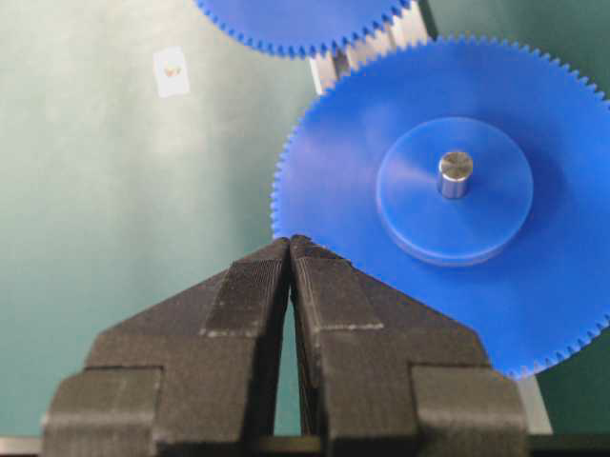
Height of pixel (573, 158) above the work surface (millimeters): 52
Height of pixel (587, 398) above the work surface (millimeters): 0
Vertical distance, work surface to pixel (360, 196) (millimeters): 52
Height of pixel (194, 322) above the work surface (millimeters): 213
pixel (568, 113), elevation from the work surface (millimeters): 52
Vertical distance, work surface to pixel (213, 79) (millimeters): 0
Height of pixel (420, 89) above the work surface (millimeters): 53
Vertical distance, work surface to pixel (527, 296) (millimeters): 51
